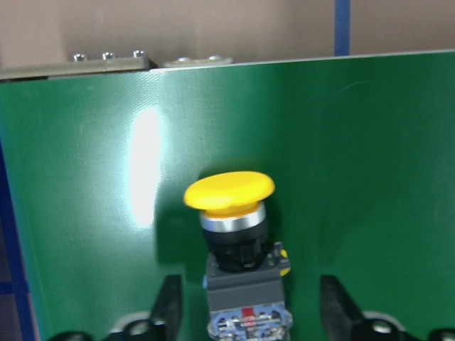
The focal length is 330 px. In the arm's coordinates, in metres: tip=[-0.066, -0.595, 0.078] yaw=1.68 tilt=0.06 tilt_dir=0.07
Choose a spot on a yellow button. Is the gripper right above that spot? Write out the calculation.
Yellow button: at (232, 193)
Spot straight below the gripper: (254, 289)
Offset right in the picture ≈ -0.011 m
Offset up in the picture ≈ 0.049 m
Picture right, in the arm's axes = (cos(yaw), sin(yaw)) = (cos(1.68), sin(1.68)) = (-0.109, 0.994)
Picture up, in the arm's axes = (-sin(yaw), cos(yaw)) = (-0.994, -0.109)
Move = offset right × picture right + offset up × picture up = -0.011 × (-0.109, 0.994) + 0.049 × (-0.994, -0.109) = (-0.048, -0.016) m
Target = tip + move = (-0.066, -0.595) + (-0.048, -0.016) = (-0.114, -0.611) m
Length of the move = √((-0.048)² + (-0.016)²) = 0.051 m
Lined up (within 0.02 m)? 0.051 ≥ 0.02, so no
